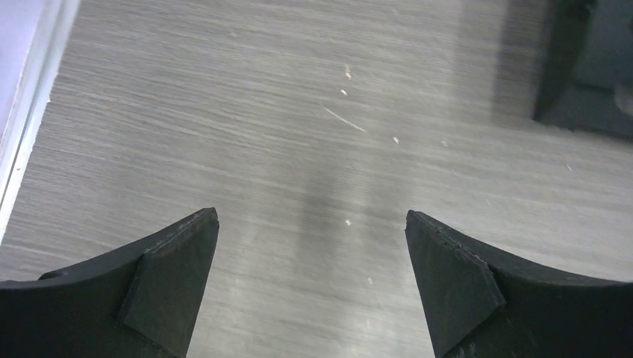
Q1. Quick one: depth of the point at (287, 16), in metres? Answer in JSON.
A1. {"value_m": 0.266}

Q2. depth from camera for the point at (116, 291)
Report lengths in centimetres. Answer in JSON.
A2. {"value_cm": 7.5}

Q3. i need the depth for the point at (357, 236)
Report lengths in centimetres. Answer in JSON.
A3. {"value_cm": 24.0}

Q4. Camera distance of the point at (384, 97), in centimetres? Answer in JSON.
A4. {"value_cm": 25.2}

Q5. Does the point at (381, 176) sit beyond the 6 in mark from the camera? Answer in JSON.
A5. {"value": true}

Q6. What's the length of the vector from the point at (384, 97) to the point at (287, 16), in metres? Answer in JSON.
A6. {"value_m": 0.106}

